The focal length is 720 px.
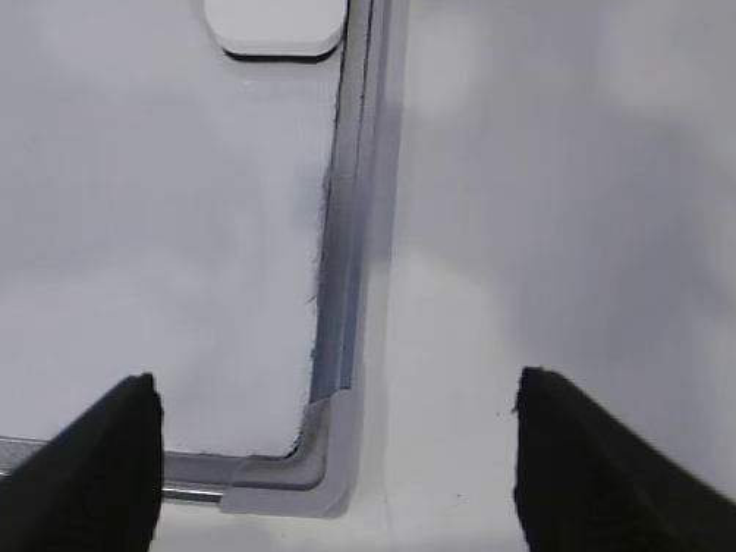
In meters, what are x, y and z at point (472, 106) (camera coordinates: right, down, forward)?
(0.050, -0.081, 0.345)

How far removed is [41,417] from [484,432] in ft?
0.590

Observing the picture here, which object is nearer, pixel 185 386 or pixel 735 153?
pixel 185 386

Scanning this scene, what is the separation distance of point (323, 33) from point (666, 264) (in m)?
0.184

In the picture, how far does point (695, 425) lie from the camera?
305 millimetres

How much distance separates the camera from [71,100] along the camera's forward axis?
33.4 cm

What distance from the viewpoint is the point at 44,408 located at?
28.9cm

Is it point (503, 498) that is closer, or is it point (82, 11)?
point (503, 498)

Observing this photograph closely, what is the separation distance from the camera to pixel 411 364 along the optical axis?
307 millimetres

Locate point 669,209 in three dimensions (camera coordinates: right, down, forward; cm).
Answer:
(13.7, -3.0, 33.4)

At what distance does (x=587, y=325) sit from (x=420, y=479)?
9.8cm

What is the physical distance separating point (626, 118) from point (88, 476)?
1.046 ft

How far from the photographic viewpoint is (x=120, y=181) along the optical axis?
322mm

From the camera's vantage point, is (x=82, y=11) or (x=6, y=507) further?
(x=82, y=11)

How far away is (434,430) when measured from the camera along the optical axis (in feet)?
0.983

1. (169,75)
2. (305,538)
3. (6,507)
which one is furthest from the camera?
(169,75)

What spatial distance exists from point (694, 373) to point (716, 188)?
0.289 feet

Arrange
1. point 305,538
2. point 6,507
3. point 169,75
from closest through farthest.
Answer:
point 6,507
point 305,538
point 169,75

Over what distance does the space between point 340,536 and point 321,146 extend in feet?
0.555

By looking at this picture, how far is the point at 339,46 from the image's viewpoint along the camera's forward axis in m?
0.344

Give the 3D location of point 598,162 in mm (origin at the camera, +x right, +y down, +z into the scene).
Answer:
(107, -53, 339)

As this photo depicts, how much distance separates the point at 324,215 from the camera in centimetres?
32.1

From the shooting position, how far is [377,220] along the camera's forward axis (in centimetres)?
32.5
